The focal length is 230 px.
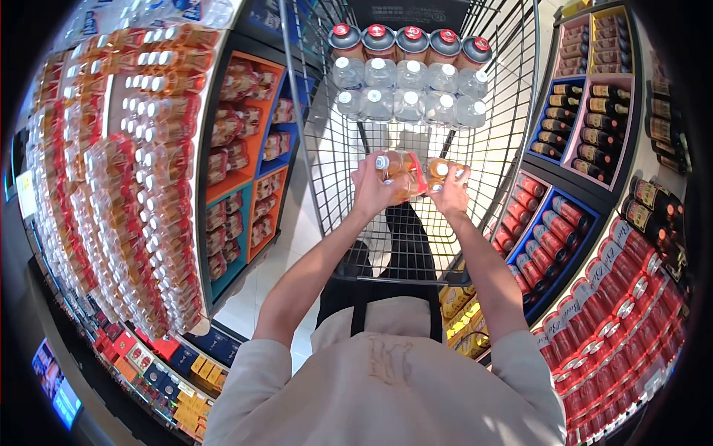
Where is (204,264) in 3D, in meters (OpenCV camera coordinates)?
(-0.536, 0.149, 0.690)

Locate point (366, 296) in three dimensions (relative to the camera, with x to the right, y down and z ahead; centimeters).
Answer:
(3.3, 18.8, 56.9)

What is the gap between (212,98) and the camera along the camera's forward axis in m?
0.417

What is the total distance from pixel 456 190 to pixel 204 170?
0.658 metres

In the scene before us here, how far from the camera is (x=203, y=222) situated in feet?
1.965

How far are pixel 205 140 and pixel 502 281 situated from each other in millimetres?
707

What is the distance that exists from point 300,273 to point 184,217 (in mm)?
447

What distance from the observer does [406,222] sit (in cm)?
119.2

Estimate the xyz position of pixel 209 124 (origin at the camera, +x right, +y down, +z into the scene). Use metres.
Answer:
(-0.360, -0.247, 0.449)

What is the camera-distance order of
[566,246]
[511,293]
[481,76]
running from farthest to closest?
[566,246] > [481,76] > [511,293]

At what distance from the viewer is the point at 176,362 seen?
1523 millimetres

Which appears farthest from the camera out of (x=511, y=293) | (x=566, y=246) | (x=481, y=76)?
(x=566, y=246)

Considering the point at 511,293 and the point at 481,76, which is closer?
the point at 511,293

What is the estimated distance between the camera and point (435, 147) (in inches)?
47.38

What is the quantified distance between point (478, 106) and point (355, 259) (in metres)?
0.764

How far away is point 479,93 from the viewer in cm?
50.5

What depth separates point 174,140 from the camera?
1.259ft

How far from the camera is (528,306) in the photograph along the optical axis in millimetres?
676

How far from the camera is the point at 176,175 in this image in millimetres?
428

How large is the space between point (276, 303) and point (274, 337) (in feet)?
0.189

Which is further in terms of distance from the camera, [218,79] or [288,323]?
[218,79]

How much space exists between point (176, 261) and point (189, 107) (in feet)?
1.496

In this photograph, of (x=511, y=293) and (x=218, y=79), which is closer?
(x=511, y=293)
